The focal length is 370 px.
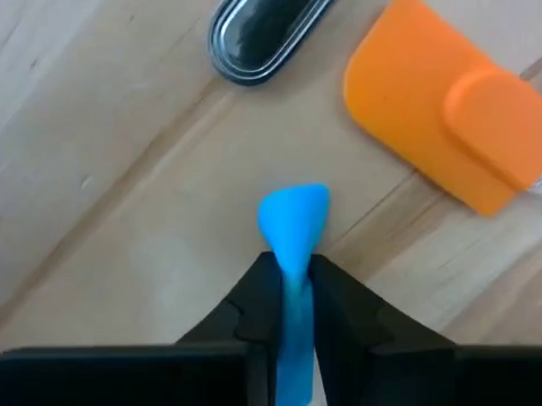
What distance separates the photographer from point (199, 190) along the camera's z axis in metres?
0.089

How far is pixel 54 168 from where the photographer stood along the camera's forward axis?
0.087 metres

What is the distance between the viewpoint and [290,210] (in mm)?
88

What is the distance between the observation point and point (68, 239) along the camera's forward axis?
9.4 cm

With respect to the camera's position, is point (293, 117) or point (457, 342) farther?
point (457, 342)

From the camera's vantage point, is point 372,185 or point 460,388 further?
point 372,185

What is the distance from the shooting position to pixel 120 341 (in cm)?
10.7

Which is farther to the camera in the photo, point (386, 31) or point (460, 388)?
point (386, 31)

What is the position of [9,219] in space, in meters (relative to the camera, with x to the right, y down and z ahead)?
(-0.068, 0.004, 0.092)

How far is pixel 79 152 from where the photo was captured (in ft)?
0.280

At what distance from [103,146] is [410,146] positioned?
0.232 ft

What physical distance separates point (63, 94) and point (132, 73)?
0.017 metres

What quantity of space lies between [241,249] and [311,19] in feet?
0.182

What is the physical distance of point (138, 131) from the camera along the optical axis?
3.28 inches

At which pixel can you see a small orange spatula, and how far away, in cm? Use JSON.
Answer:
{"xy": [449, 107], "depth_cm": 7.9}

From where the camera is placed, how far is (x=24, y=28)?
0.076m

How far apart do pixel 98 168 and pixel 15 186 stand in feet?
0.075

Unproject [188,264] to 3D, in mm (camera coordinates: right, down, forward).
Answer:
(-22, 16, 96)
